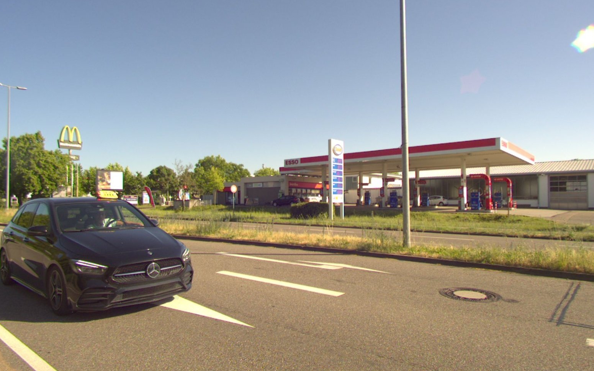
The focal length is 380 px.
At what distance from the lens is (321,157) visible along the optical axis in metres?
42.2

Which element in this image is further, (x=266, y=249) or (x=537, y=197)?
(x=537, y=197)

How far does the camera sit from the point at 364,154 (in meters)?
38.8

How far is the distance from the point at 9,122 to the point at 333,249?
3094 cm

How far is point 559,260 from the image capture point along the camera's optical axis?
731 centimetres

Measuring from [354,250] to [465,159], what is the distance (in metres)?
30.4

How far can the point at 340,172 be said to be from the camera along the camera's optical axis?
32.0 meters

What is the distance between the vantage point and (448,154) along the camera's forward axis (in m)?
33.5

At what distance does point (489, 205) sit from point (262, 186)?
3220 centimetres

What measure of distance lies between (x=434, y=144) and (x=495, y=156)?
6.96 m

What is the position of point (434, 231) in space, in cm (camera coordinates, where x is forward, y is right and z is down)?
(2120, 756, 243)

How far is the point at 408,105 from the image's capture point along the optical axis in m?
9.74

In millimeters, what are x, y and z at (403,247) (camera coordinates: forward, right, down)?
(9440, 2593, 1488)

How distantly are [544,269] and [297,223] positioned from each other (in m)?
21.3

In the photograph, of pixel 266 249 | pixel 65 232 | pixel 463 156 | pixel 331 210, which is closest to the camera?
pixel 65 232

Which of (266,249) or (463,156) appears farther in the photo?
(463,156)

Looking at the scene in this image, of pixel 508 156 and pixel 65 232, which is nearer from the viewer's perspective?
pixel 65 232

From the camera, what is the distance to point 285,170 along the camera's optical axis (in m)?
54.3

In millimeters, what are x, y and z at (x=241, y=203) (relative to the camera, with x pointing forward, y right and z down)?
(59786, -8693, 2705)

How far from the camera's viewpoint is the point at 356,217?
3465 cm

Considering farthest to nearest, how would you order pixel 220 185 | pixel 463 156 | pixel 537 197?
1. pixel 537 197
2. pixel 220 185
3. pixel 463 156

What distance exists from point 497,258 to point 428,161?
34.1 metres

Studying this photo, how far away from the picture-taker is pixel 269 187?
5663 centimetres
